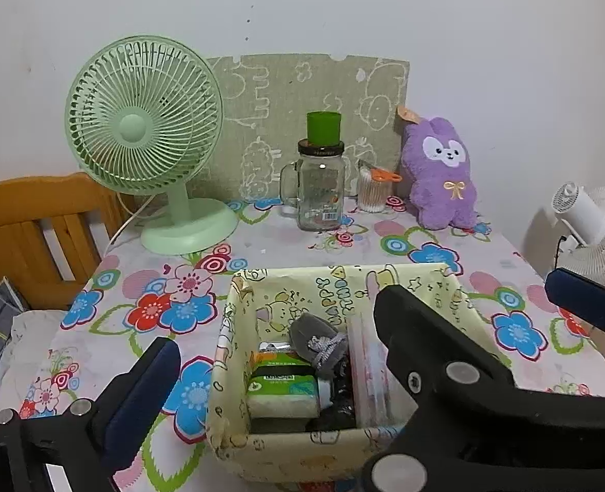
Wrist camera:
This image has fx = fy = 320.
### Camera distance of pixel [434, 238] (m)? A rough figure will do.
That's 0.50 meters.

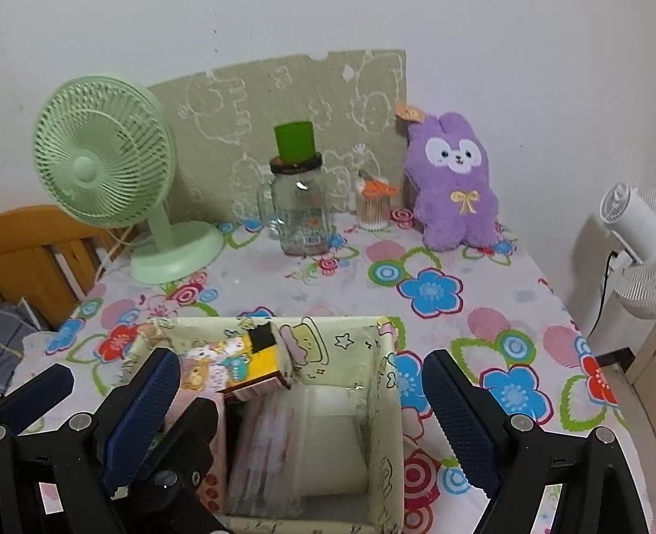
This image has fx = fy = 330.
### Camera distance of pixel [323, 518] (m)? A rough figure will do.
That's 0.19 meters.

